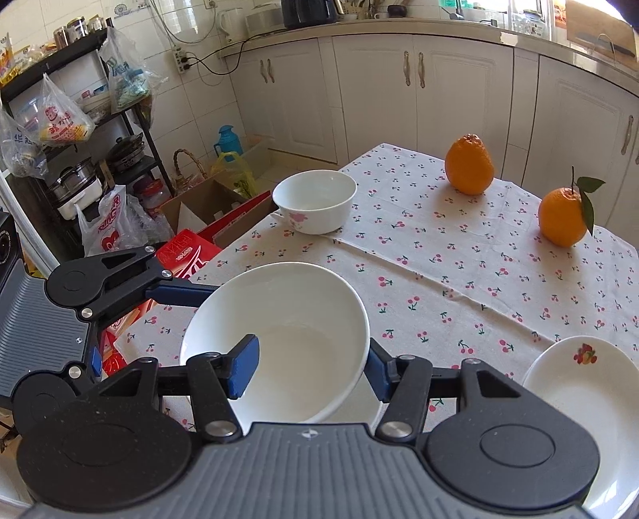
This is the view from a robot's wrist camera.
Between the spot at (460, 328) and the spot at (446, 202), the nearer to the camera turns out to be the spot at (460, 328).
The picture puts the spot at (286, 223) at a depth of 0.42 meters.
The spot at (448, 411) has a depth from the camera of 0.21 meters.
